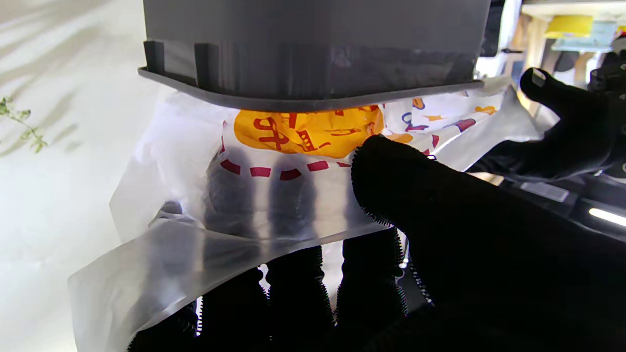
Q: What's the camera's distance to the surface at (589, 31) in cm? Roughly is fine. Say it as you would aloud.
A: One hundred forty-two centimetres
Q: between the surface at (135, 44) and the surface at (612, 7) which is further from camera
A: The surface at (612, 7)
Q: Which is at less depth: the surface at (67, 202) or the surface at (590, 141)?
A: The surface at (590, 141)
Q: At what distance from the camera does the surface at (19, 329) appear in cm? Roughly is fine. Say it as you would aloud.
A: Thirty-three centimetres
